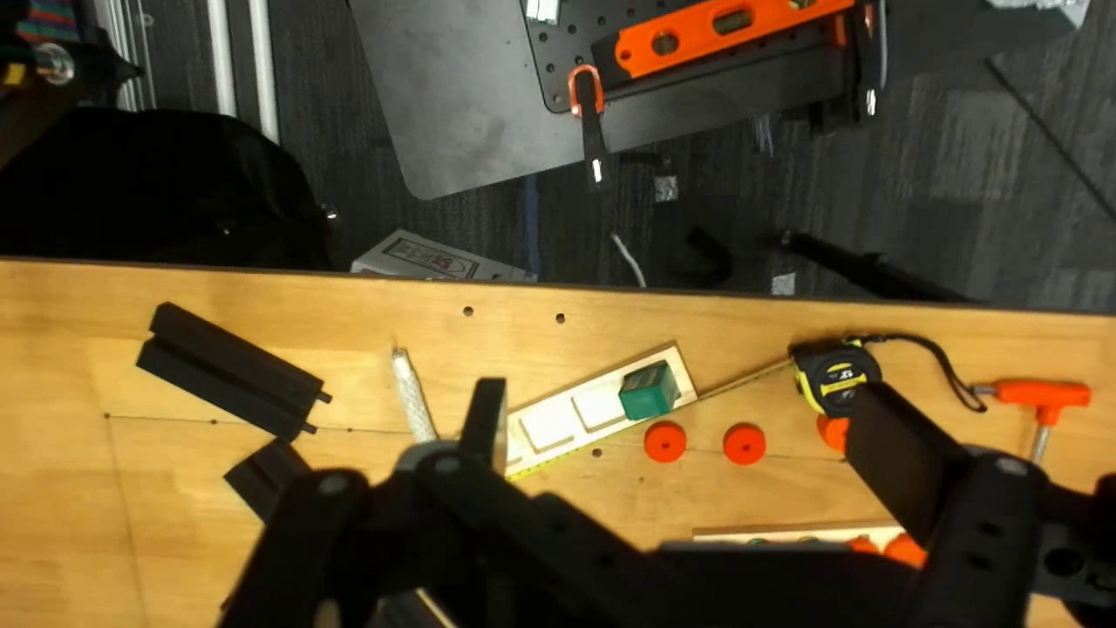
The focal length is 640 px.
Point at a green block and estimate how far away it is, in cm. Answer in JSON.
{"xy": [649, 389], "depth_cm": 51.7}
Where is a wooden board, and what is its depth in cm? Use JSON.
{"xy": [129, 529], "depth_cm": 64.3}
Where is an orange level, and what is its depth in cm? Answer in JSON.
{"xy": [715, 24], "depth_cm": 52.5}
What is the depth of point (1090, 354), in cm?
54.3
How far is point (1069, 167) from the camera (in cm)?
142.6
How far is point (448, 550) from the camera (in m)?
0.12
